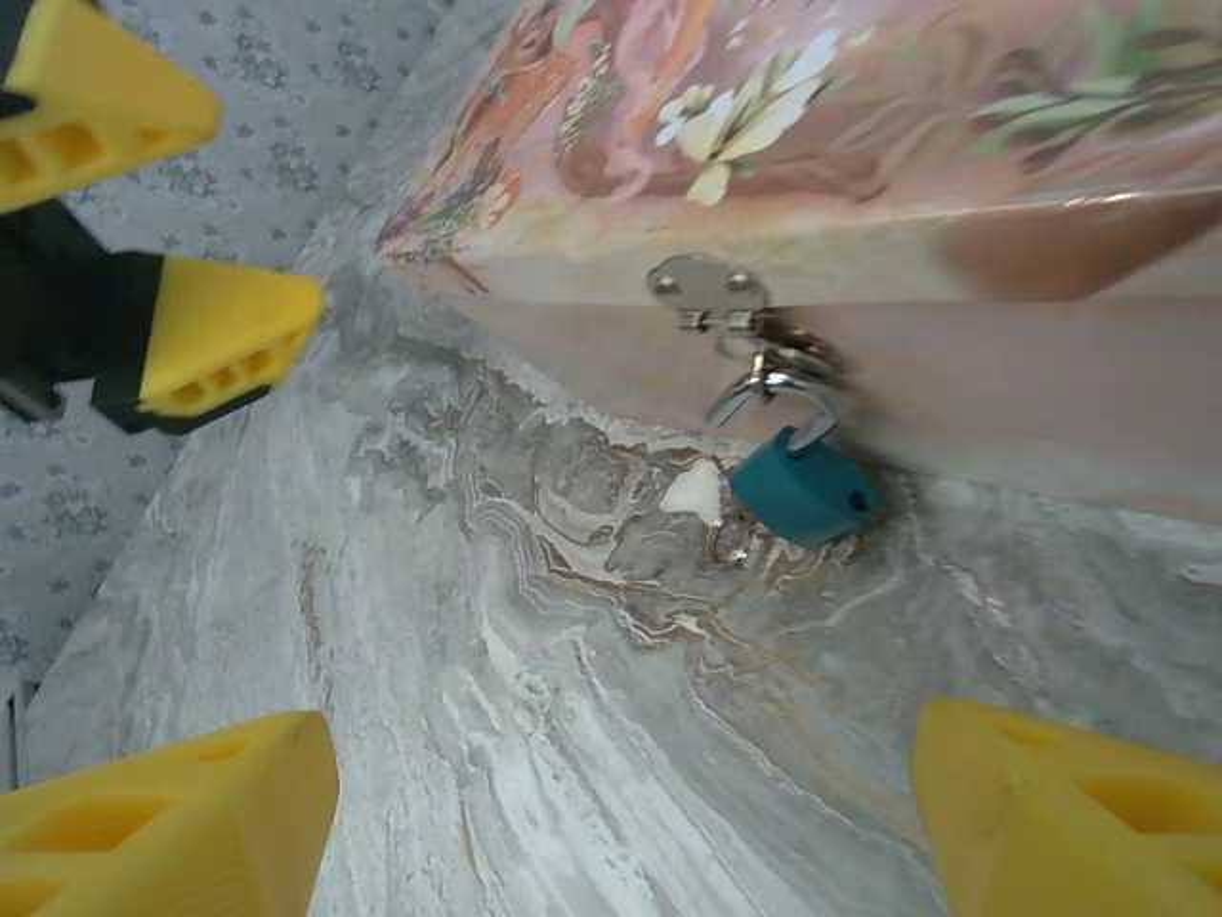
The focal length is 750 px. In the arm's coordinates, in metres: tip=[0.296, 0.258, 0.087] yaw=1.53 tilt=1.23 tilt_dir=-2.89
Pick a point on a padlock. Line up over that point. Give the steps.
Padlock: at (808, 488)
Where the gripper would land: (871, 838)
Offset right in the picture ≈ 0.014 m (as if seen from straight overhead; perspective puts the point's pixel left of the landing spot)
Offset up in the picture ≈ 0.057 m
Picture right, in the arm's axes = (cos(yaw), sin(yaw)) = (cos(1.53), sin(1.53)) = (0.041, 0.999)
Picture up, in the arm's axes = (-sin(yaw), cos(yaw)) = (-0.999, 0.041)
Move = offset right × picture right + offset up × picture up = 0.014 × (0.041, 0.999) + 0.057 × (-0.999, 0.041) = (-0.056, 0.016) m
Target = tip + move = (0.296, 0.258) + (-0.056, 0.016) = (0.240, 0.274) m
Length of the move = √((-0.056)² + 0.016²) = 0.058 m
Lined up before moving (within 0.02 m)? 0.058 ≥ 0.02, so no
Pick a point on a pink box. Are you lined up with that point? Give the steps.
Pink box: at (802, 115)
Where the gripper would land: (871, 838)
Offset right in the picture ≈ 0.048 m (as if seen from straight overhead; perspective puts the point's pixel left of the landing spot)
Offset up in the picture ≈ 0.072 m
Picture right, in the arm's axes = (cos(yaw), sin(yaw)) = (cos(1.53), sin(1.53)) = (0.041, 0.999)
Picture up, in the arm's axes = (-sin(yaw), cos(yaw)) = (-0.999, 0.041)
Move = offset right × picture right + offset up × picture up = 0.048 × (0.041, 0.999) + 0.072 × (-0.999, 0.041) = (-0.070, 0.051) m
Target = tip + move = (0.296, 0.258) + (-0.070, 0.051) = (0.226, 0.309) m
Length of the move = √((-0.070)² + 0.051²) = 0.087 m
Lined up (within 0.02 m)? 0.087 ≥ 0.02, so no
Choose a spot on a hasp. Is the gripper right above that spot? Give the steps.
Hasp: at (703, 291)
Where the gripper would land: (871, 838)
Offset right in the picture ≈ 0.022 m (as if seen from straight overhead; perspective puts the point's pixel left of the landing spot)
Offset up in the picture ≈ 0.065 m
Picture right, in the arm's axes = (cos(yaw), sin(yaw)) = (cos(1.53), sin(1.53)) = (0.041, 0.999)
Picture up, in the arm's axes = (-sin(yaw), cos(yaw)) = (-0.999, 0.041)
Move = offset right × picture right + offset up × picture up = 0.022 × (0.041, 0.999) + 0.065 × (-0.999, 0.041) = (-0.064, 0.025) m
Target = tip + move = (0.296, 0.258) + (-0.064, 0.025) = (0.232, 0.283) m
Length of the move = √((-0.064)² + 0.025²) = 0.069 m
Lined up (within 0.02 m)? 0.069 ≥ 0.02, so no
